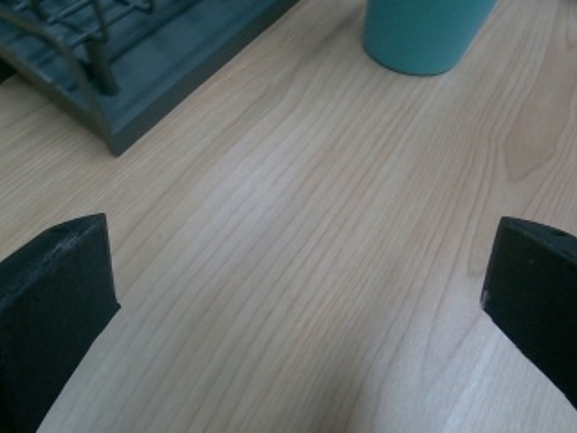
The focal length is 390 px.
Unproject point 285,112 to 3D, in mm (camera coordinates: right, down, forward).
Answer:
(-2, -54, 204)

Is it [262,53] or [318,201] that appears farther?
[262,53]

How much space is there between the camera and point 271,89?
21.3 cm

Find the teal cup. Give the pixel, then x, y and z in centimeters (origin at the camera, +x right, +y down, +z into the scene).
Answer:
(424, 31), at (6.9, -9.4, 20.3)

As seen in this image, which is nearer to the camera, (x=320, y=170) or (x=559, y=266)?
(x=559, y=266)

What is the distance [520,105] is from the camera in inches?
8.56

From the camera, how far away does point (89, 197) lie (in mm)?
167

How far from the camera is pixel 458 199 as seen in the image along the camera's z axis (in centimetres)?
18.1

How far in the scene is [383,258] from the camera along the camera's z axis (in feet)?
0.53

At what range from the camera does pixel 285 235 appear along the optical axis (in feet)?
0.54

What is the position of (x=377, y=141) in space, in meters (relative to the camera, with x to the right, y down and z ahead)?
(0.044, -0.037, 0.197)

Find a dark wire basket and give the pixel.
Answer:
(123, 73)

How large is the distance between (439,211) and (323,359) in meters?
0.08

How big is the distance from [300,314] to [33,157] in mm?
144

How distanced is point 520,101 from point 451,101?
0.04 meters

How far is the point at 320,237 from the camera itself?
0.543ft

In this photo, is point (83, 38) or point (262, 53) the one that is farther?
point (262, 53)

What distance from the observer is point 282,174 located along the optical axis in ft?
0.60

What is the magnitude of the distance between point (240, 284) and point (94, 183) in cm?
8.3
